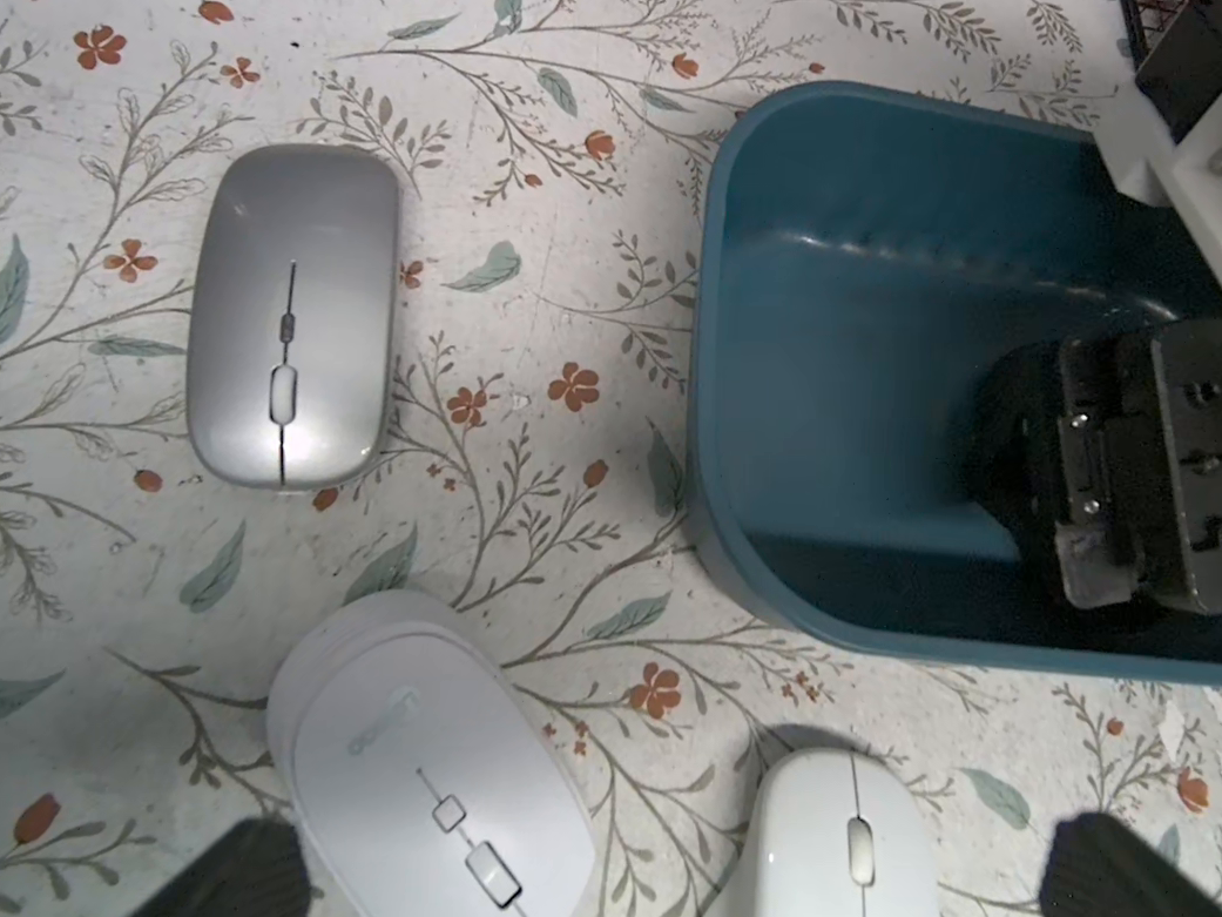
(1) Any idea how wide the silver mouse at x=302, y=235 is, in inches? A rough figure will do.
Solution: Looks like 2 inches.
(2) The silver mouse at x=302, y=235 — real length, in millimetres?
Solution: Probably 104 millimetres.
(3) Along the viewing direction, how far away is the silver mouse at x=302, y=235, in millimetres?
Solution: Roughly 239 millimetres from the viewpoint.
